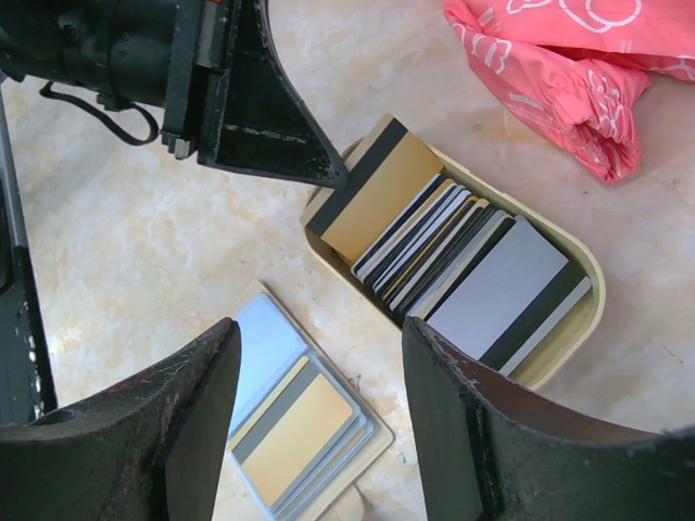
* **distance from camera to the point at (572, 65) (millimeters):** 247
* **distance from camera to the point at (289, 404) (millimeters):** 316
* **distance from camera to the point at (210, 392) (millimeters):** 106
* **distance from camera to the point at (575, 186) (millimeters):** 300
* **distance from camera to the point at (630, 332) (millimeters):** 264
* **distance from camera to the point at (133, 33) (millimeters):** 222
